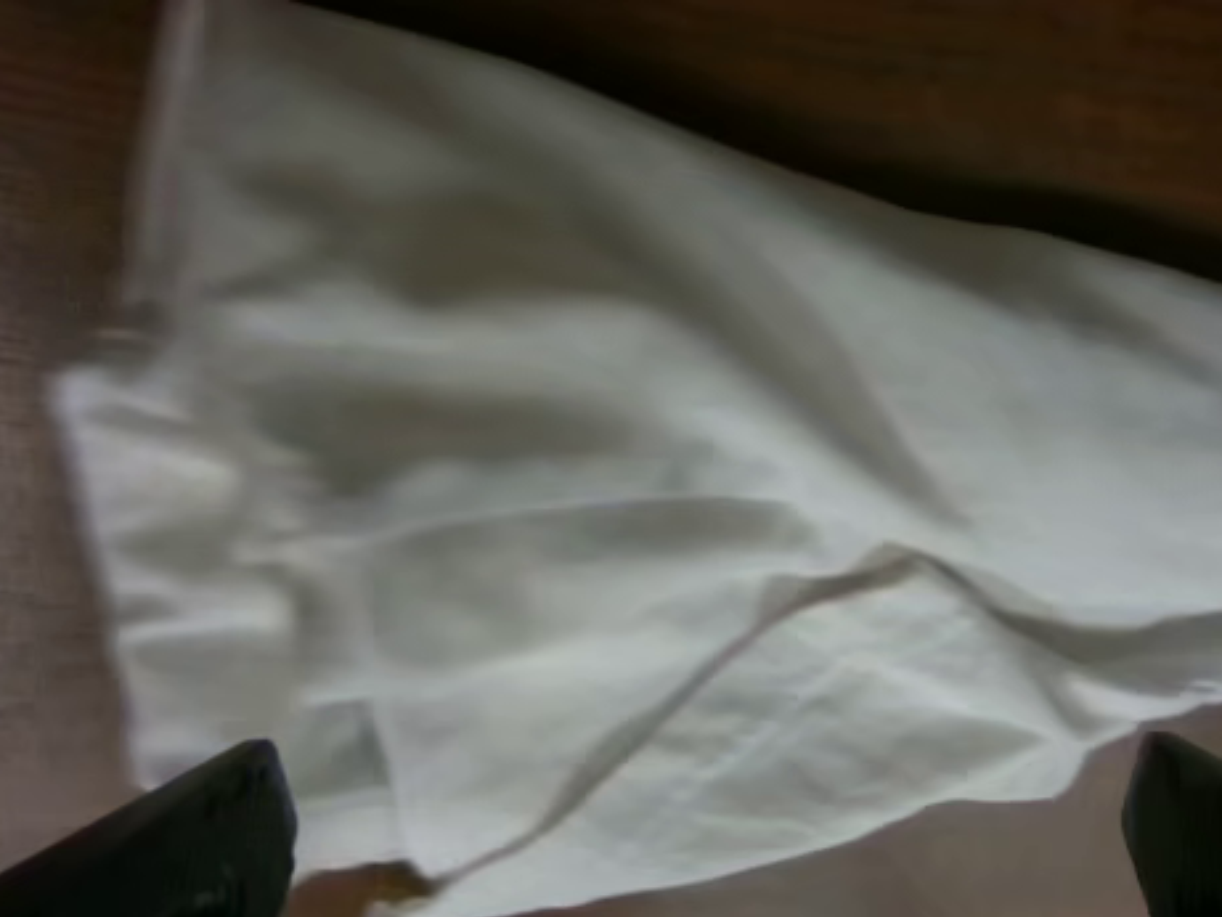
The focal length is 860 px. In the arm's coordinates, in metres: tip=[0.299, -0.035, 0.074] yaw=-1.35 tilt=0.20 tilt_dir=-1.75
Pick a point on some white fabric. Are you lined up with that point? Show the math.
White fabric: at (693, 502)
Spot straight below the gripper: (640, 472)
Gap right in the image ≈ 0.010 m
Gap up in the image ≈ -0.007 m
Image right, in the arm's axes = (cos(yaw), sin(yaw)) = (cos(-1.35), sin(-1.35)) = (0.219, -0.976)
Image up, in the arm's axes = (-sin(yaw), cos(yaw)) = (0.976, 0.219)
Move = gap right × image right + gap up × image up = 0.010 × (0.219, -0.976) + (-0.007) × (0.976, 0.219) = (-0.005, -0.011) m
Target = tip + move = (0.299, -0.035) + (-0.005, -0.011) = (0.294, -0.046) m
Distance to move = √((-0.005)² + (-0.011)²) = 0.012 m
Lined up (within 0.02 m)? 0.012 < 0.02, so yes
